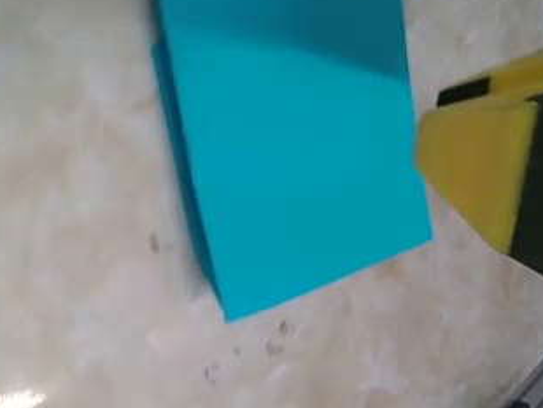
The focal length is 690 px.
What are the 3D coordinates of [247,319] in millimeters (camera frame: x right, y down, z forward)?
(-9, 44, 262)

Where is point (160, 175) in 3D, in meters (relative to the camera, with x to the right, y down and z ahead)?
(-0.036, -0.009, 0.223)

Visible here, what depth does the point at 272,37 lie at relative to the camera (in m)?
0.243

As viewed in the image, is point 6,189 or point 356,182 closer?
point 6,189

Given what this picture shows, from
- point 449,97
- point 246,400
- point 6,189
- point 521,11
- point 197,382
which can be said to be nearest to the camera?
point 6,189

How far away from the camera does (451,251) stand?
1.341ft

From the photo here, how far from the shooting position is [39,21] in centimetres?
18.7

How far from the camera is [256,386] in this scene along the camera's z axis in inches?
10.57

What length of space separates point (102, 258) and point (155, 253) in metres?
0.022

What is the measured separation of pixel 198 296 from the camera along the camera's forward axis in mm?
240

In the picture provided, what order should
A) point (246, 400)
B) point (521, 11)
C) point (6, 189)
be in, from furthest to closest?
point (521, 11) > point (246, 400) > point (6, 189)

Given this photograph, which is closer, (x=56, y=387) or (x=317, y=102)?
(x=56, y=387)

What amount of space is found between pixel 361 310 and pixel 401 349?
0.174 feet

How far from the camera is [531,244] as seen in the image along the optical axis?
0.524 feet

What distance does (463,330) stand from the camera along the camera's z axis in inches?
17.05

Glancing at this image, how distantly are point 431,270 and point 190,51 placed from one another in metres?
0.221

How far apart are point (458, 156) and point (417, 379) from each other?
244 mm

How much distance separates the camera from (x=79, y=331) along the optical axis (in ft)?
0.655

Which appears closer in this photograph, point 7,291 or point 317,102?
point 7,291

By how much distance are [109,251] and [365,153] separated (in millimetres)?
113

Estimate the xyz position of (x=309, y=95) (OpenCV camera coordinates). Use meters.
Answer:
(0.013, -0.038, 0.255)

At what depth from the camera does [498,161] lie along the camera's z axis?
159 mm

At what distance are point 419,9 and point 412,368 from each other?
18.8 centimetres
